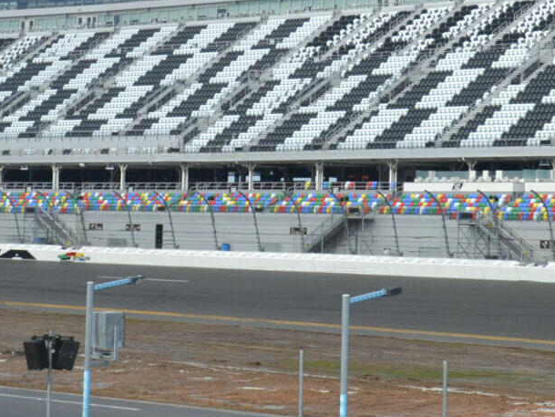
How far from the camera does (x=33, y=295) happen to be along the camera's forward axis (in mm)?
64461

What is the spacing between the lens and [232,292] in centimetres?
6168

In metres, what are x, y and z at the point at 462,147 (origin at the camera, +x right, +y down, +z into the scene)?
(9.48, -3.12, 76.14)

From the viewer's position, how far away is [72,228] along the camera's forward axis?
8041 centimetres

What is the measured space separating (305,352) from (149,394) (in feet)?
31.8

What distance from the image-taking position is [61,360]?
26044 millimetres

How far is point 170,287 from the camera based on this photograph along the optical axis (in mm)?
63495

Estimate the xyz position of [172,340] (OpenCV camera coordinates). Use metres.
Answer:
(-3.54, 4.48, 50.84)

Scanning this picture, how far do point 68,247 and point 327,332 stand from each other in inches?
1029

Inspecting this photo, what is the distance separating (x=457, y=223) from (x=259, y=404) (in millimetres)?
29724

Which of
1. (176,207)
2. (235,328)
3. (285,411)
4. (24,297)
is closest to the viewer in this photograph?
(285,411)

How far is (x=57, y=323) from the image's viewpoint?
55622mm

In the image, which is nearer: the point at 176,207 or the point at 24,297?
the point at 24,297

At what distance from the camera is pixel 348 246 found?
70.2m

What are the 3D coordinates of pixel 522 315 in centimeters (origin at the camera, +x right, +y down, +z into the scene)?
(874, 380, 5286)

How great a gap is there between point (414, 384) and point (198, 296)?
69.0 ft

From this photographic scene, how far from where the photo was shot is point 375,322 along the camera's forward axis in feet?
177

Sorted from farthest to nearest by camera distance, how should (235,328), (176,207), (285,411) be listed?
(176,207) → (235,328) → (285,411)

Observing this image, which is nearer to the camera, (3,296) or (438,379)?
(438,379)

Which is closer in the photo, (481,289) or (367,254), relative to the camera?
(481,289)

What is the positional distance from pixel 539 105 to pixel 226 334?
101ft

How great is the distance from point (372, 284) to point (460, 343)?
1229cm

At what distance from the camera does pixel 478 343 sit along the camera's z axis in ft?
160
